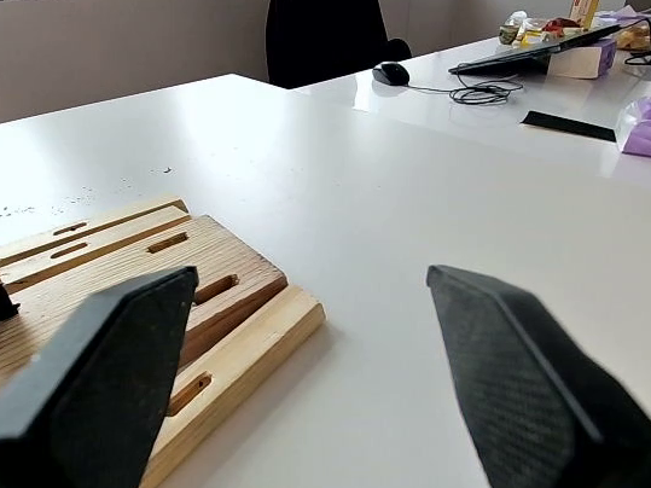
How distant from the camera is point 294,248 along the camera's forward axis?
1.143ft

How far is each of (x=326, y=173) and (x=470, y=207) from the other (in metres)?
0.182

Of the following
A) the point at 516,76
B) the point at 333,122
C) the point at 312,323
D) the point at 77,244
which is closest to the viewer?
the point at 312,323

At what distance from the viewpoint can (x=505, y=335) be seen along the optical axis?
0.067 m

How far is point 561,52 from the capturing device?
715 mm

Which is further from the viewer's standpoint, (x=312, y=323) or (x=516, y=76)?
(x=516, y=76)

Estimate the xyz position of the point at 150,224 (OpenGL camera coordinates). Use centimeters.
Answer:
(-16.9, 1.9, -35.5)

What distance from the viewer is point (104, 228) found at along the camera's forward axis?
1.183 ft

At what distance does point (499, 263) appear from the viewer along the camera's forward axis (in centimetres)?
31.6

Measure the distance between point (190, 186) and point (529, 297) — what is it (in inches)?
17.78

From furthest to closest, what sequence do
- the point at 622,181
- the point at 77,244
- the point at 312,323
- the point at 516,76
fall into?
the point at 516,76 > the point at 622,181 > the point at 77,244 > the point at 312,323

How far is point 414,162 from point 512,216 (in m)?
0.157

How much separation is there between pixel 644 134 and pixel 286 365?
1.715 feet

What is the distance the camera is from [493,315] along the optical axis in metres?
0.071

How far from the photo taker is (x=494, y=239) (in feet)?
1.128

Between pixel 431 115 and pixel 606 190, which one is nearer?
pixel 606 190

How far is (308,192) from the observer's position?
43.7 cm

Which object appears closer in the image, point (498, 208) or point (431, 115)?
point (498, 208)

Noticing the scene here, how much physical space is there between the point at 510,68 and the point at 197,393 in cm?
90.5

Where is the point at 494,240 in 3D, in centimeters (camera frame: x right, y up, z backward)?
(15.7, 0.3, -34.2)

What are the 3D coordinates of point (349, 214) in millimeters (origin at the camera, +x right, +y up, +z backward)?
(26, 31, -392)

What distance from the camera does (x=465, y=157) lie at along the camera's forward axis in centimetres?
49.7

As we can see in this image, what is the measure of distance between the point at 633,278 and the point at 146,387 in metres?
0.358
